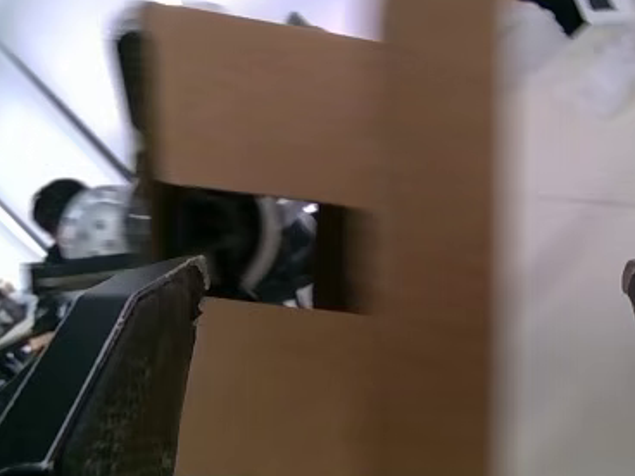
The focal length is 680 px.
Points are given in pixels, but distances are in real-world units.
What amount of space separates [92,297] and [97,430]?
18mm

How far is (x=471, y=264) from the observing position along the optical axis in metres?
0.10

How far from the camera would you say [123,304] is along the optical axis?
7.7cm

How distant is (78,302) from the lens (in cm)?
7.8

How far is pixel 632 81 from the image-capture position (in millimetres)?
605

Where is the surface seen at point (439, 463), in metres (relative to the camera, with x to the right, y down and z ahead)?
(0.017, 0.032, 0.096)

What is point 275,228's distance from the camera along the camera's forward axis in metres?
0.25

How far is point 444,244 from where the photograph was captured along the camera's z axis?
9.7cm

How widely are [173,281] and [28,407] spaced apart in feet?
0.10

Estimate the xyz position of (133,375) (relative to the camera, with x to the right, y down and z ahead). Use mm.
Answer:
(-19, 15, 74)

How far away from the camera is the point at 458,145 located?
0.10 metres

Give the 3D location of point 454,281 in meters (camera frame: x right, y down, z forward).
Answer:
(0.020, 0.006, 0.096)

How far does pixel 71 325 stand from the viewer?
0.07m

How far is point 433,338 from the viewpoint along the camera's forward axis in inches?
3.80
